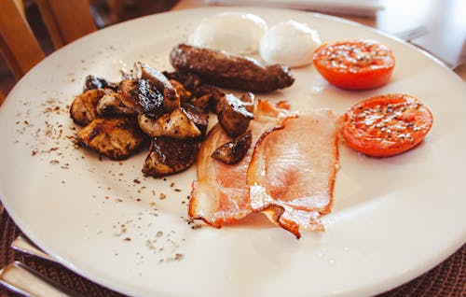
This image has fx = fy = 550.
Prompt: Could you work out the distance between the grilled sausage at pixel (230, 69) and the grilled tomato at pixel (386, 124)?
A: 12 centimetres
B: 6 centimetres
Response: A

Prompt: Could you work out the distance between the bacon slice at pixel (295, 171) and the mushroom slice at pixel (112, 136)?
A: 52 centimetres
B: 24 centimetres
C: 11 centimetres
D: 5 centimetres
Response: C

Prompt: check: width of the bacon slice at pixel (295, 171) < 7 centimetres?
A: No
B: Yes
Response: B

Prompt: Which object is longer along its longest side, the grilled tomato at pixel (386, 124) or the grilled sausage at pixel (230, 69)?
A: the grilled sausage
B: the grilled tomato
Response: A

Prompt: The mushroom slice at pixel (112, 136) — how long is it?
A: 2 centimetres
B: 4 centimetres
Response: B

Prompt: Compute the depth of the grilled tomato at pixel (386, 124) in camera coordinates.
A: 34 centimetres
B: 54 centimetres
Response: A

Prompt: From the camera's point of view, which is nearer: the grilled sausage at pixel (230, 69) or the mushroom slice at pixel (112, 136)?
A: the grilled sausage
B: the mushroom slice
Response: B

